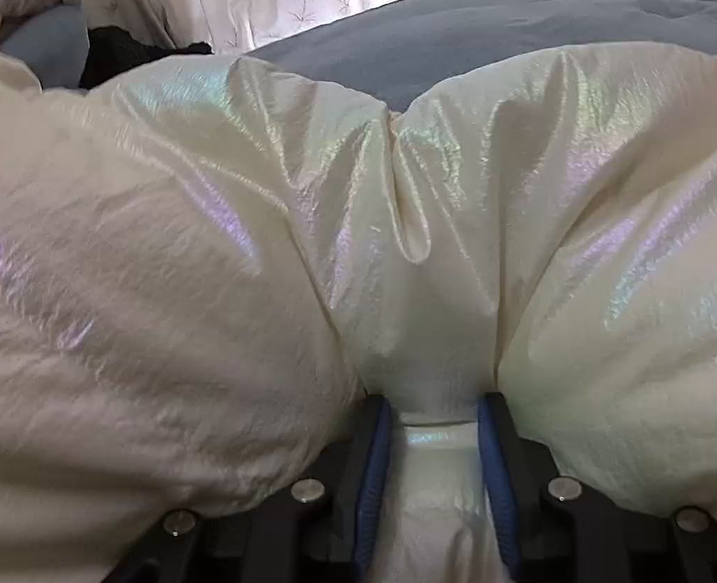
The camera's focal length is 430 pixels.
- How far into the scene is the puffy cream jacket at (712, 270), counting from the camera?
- around 72 millimeters
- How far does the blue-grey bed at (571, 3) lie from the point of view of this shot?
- around 417 millimeters
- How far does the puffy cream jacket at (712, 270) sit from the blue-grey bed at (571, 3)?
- around 538 millimeters
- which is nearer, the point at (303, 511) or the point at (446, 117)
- the point at (303, 511)
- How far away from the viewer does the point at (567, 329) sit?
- around 92 millimeters
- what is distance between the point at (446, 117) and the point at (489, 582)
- around 121 millimeters
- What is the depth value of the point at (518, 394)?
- around 103 millimeters
